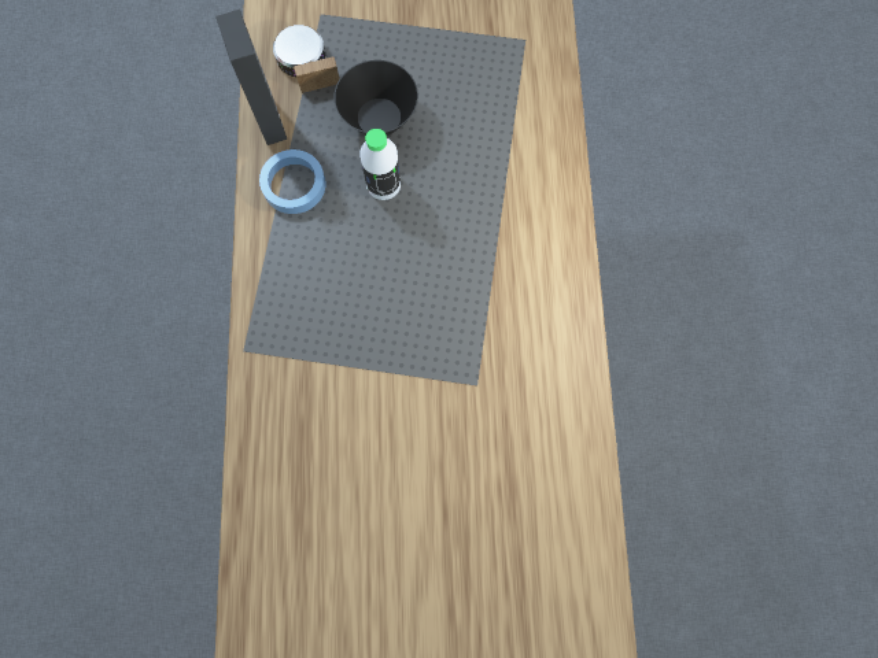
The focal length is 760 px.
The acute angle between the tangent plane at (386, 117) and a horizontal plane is 0°.
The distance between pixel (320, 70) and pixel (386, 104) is 12.0 cm.
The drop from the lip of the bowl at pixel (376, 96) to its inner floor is 6.2 cm.
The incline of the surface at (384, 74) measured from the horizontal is 65°.
